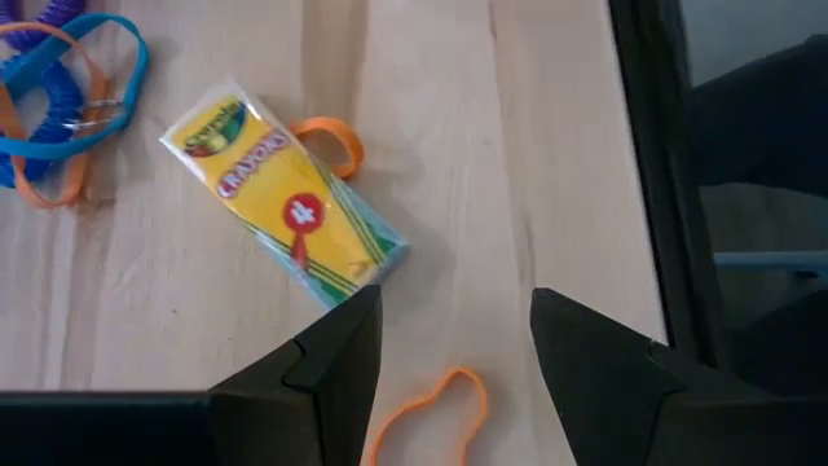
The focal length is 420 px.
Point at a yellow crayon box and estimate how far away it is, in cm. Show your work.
Position in the image: (338, 246)
Edge pixels: (250, 228), (317, 160)
Size in the image = √((317 − 250)² + (228 − 160)²) = 95 px
Physical size ≈ 3.5 cm
Distance from the camera = focal length × physical size ÷ size in the image = 420 × 3.5 ÷ 95 = 15.5 cm
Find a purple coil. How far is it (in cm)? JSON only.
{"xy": [23, 38], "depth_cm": 17.7}
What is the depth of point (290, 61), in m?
0.181
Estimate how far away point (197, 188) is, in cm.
17.1
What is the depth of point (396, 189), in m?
0.168
